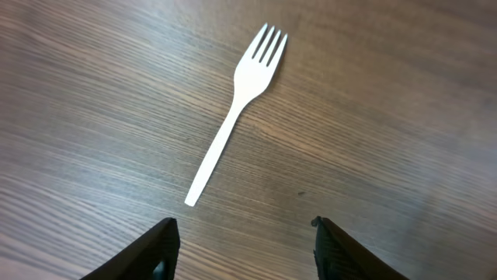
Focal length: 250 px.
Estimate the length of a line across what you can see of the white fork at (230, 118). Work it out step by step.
Physical span ≈ 16.2 cm
Edges: (188, 204), (271, 37)
Span in pixels = √((271 − 188)² + (204 − 37)²) = 186 px
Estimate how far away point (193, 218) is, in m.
0.236
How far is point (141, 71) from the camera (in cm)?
21.0
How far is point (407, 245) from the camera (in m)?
0.234
